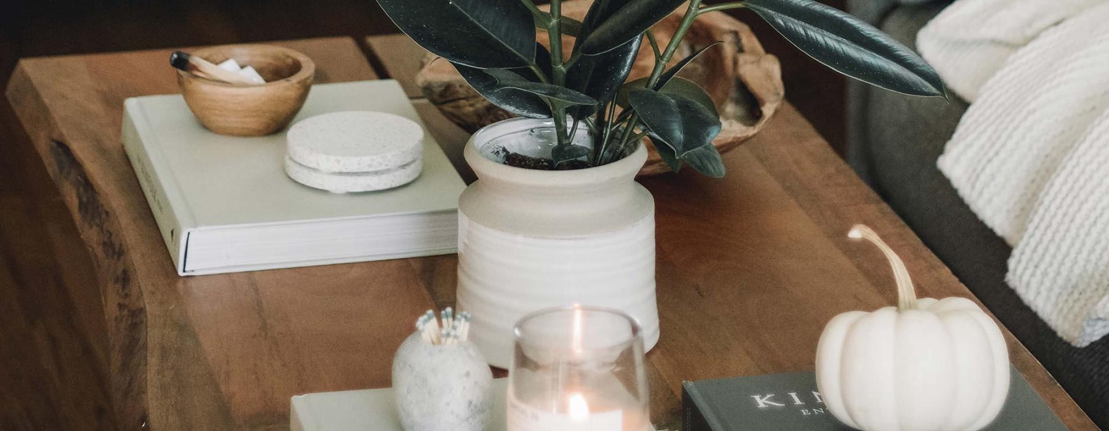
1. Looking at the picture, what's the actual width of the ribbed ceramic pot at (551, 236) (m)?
~0.16 meters
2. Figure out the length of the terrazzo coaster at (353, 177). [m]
~0.10 meters
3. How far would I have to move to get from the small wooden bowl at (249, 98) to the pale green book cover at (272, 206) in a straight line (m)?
~0.13 meters
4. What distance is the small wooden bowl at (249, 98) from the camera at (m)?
~1.44 meters
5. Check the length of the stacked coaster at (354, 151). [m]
~0.10 meters
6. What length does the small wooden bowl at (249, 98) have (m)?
~0.11 meters
